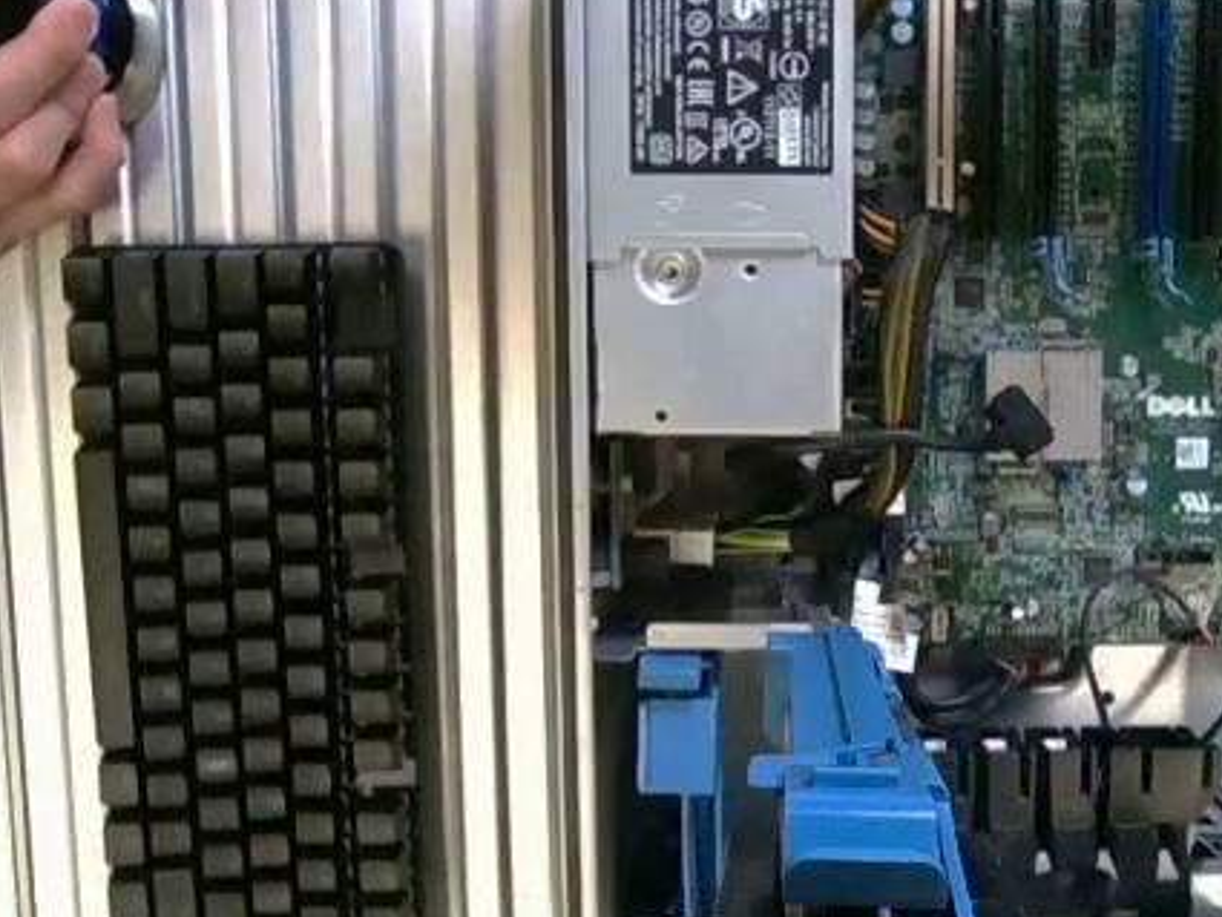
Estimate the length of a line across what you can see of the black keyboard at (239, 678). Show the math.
Real span ≈ 11.8 cm
Endpoints: (97, 688), (407, 667)
Span in pixels = √((407 - 97)² + (688 - 667)²) = 311 px
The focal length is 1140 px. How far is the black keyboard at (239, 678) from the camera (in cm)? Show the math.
Depth = focal length · real span / span in pixels = 1140 · 11.8 / 311 = 43.3 cm
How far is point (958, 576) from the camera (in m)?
0.45
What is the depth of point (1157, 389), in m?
0.44
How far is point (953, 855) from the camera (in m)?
0.12
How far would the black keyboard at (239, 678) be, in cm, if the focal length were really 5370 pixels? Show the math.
Depth = focal length · real span / span in pixels = 5370 · 11.8 / 311 = 203.7 cm
